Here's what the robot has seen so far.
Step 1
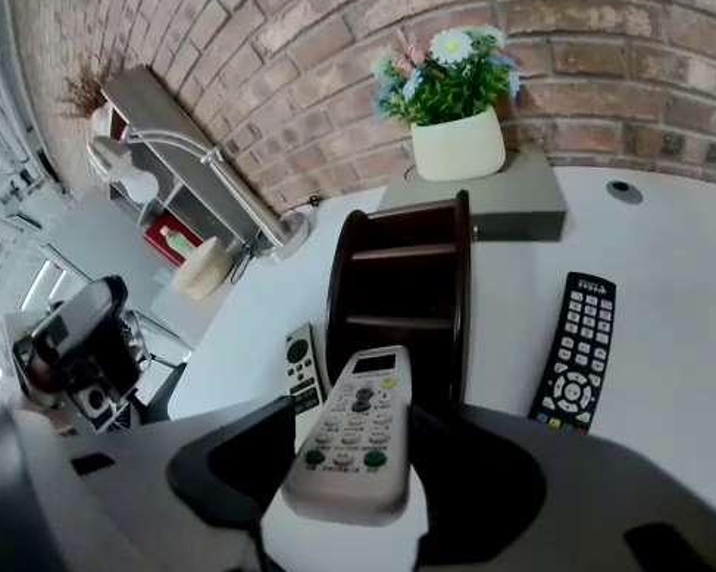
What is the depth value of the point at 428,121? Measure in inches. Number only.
9.3

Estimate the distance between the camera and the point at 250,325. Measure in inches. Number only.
14.9

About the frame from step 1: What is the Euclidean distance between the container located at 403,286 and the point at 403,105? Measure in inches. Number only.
9.2

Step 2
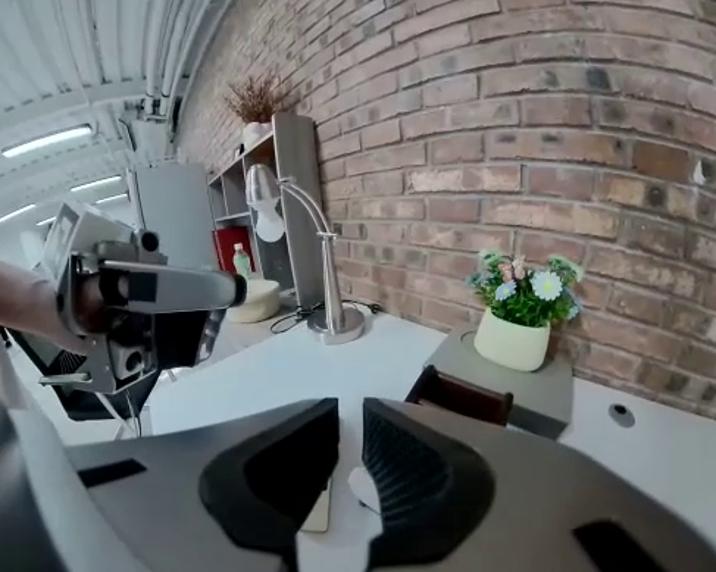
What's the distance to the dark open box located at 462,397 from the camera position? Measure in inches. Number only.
9.2

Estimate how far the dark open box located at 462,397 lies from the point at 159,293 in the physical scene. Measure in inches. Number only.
12.1

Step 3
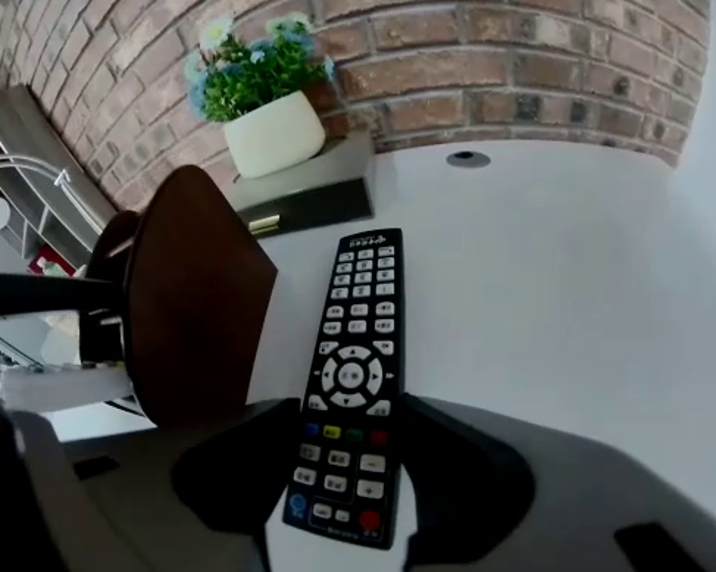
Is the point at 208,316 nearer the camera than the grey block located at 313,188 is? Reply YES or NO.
YES

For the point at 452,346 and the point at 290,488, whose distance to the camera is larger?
point at 452,346

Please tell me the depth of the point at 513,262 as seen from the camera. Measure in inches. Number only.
6.2

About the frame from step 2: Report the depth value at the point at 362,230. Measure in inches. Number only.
23.9

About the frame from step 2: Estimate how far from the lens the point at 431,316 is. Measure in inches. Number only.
21.1

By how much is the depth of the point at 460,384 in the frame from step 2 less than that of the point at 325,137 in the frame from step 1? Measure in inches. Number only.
6.4

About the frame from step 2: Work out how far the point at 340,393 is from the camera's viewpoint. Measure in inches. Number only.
14.5

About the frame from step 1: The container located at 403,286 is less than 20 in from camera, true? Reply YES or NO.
YES

